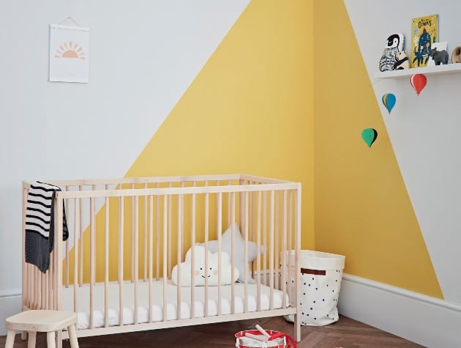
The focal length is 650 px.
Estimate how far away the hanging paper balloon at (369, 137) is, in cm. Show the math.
Edge pixels: (369, 127), (369, 147)
True size ~ 10.5 cm
Size in the image = 147 - 127 = 20 px
Depth = focal length * true size / size in the image = 650 * 10.5 / 20 = 341.2 cm
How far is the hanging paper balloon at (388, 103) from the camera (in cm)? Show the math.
Edge pixels: (389, 93), (389, 113)
True size ~ 10.6 cm
Size in the image = 113 - 93 = 20 px
Depth = focal length * true size / size in the image = 650 * 10.6 / 20 = 344.5 cm
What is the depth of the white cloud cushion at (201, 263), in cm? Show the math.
Edge pixels: (171, 272), (239, 271)
True size ~ 35.1 cm
Size in the image = sqrt((239 - 171)**2 + (272 - 271)**2) = 68 px
Depth = focal length * true size / size in the image = 650 * 35.1 / 68 = 335.5 cm
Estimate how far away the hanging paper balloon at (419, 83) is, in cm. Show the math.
Edge pixels: (418, 73), (418, 94)
True size ~ 10.1 cm
Size in the image = 94 - 73 = 21 px
Depth = focal length * true size / size in the image = 650 * 10.1 / 21 = 312.6 cm
